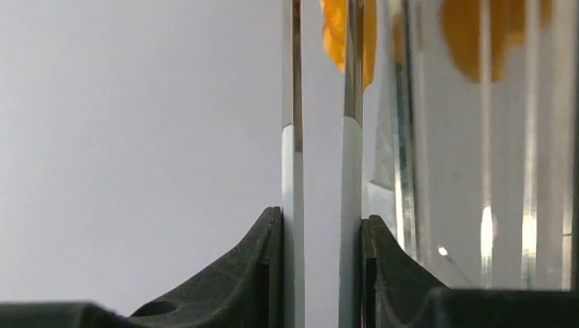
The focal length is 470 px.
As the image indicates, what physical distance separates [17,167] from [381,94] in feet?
1.31

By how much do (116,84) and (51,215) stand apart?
218 mm

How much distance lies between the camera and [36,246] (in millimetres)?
632

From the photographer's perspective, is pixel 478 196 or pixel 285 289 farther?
pixel 478 196

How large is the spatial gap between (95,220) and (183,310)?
57.3cm

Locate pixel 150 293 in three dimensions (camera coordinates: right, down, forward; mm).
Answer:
(-205, 193, 721)

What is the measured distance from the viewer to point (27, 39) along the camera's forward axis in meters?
0.45

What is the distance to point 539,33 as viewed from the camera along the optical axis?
6.67 inches

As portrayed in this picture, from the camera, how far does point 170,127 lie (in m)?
0.51

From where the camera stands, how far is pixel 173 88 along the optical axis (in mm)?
478

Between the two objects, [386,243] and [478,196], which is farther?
[478,196]

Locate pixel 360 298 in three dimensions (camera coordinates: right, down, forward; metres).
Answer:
(0.018, 0.033, 0.113)

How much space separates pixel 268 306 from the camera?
9.9 centimetres

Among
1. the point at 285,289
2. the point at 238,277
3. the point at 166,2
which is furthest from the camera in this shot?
the point at 166,2

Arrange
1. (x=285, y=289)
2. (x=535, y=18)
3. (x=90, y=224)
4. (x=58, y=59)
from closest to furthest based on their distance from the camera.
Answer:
(x=285, y=289)
(x=535, y=18)
(x=58, y=59)
(x=90, y=224)

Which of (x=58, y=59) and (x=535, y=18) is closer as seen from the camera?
(x=535, y=18)

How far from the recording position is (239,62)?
458mm

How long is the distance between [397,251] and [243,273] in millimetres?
37

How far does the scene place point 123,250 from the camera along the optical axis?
649mm

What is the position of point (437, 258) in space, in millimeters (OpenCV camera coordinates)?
(111, 71, 337)

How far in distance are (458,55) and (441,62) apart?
0.101 ft

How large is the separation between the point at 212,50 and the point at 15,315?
1.422ft

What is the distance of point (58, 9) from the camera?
17.07 inches
